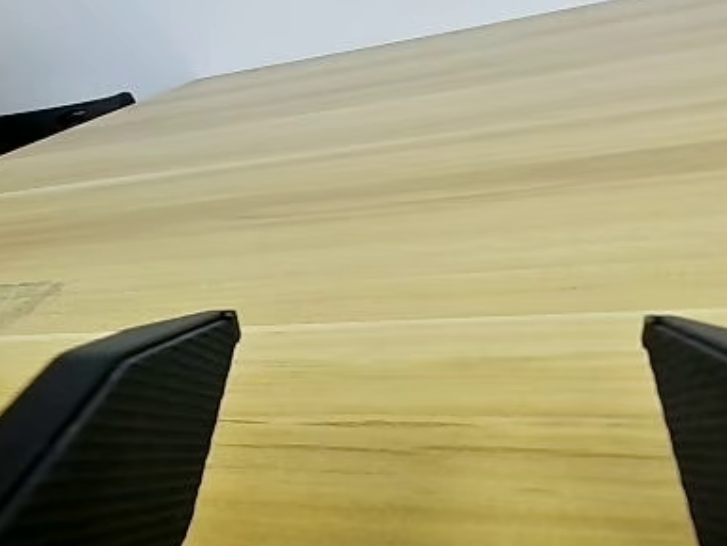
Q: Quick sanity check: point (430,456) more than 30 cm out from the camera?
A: no
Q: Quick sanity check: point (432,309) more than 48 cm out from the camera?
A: no
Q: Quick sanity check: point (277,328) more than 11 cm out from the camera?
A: yes
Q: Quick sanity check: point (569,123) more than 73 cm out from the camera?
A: no
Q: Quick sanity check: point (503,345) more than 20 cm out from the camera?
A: no
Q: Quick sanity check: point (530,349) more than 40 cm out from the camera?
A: no
